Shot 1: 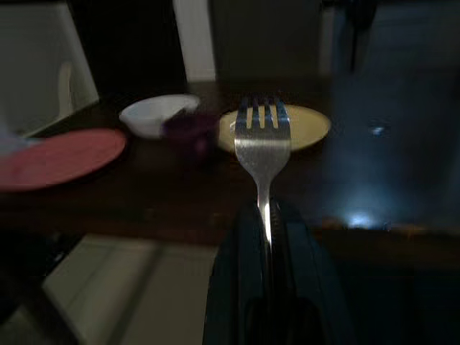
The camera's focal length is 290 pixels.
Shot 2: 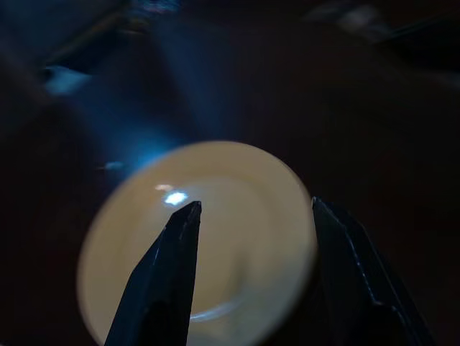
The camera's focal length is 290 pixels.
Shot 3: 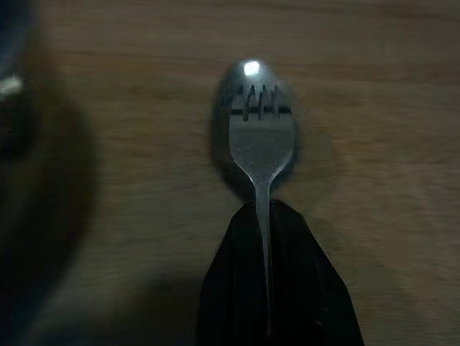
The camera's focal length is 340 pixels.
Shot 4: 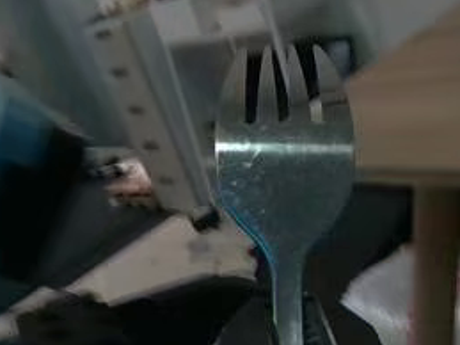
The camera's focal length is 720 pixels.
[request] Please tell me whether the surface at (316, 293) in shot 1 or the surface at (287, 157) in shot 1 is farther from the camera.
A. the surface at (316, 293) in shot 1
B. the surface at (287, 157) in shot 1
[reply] B
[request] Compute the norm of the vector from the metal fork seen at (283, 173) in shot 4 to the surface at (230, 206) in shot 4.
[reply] 0.010 m.
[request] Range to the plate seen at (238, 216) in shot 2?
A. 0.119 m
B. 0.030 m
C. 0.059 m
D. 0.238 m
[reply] D
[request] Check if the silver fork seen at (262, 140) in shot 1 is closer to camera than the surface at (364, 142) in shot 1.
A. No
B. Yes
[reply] B
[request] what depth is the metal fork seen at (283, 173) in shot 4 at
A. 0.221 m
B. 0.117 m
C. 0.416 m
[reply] B
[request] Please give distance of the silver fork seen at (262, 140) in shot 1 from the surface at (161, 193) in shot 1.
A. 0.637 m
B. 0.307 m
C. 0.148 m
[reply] B
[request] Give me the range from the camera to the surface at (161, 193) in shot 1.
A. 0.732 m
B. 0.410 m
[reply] B
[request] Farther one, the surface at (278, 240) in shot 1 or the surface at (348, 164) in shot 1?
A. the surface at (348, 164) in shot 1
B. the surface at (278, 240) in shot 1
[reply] A
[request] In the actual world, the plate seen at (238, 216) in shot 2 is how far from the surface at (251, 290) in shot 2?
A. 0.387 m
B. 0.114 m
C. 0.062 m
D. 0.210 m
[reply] C
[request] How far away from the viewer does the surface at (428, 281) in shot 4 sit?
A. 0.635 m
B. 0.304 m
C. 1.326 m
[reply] A
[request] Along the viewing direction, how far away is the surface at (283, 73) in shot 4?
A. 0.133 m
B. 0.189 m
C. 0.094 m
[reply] A
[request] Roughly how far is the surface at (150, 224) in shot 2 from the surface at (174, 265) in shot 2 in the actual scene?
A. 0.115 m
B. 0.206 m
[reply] B
